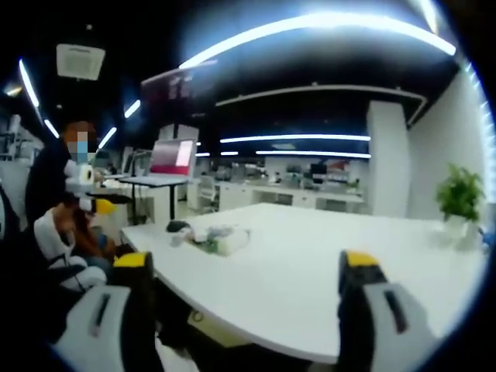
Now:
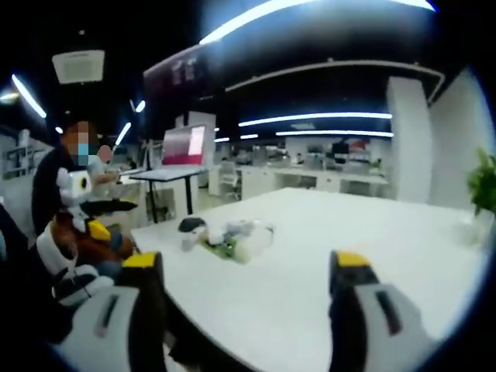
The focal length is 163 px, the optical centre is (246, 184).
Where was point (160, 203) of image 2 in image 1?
[142, 211]
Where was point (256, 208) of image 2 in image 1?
[234, 218]
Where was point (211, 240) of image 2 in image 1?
[197, 239]
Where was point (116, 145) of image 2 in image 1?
[99, 148]
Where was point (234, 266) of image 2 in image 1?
[217, 258]
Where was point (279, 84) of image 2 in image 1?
[263, 104]
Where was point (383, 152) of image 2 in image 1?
[361, 173]
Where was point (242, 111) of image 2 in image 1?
[224, 128]
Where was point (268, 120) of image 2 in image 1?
[250, 138]
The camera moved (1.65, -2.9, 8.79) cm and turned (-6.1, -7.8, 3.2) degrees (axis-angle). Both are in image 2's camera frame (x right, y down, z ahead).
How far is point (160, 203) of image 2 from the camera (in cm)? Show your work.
In image 1: (142, 211)
Lens distortion: too large to triangulate
Depth by eye ≈ 207.5 cm
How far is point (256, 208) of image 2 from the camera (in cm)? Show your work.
In image 1: (234, 218)
Lens distortion: small
With the camera's turn undone = (234, 218) rotated by (6.1, 7.8, -3.2) degrees = (258, 200)
Shift in y = 200 - 208 = -8 px, too small to triangulate
Depth by eye ≈ 77.8 cm
